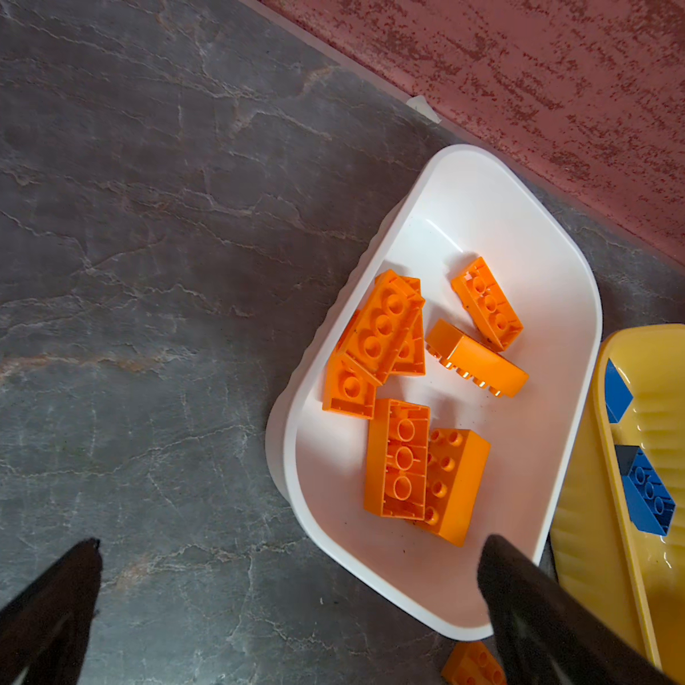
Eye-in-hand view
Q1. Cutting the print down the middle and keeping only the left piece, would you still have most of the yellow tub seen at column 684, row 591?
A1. no

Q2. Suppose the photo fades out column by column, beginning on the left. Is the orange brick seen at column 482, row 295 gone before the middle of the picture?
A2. no

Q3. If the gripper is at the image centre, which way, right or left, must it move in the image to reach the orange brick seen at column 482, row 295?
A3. right

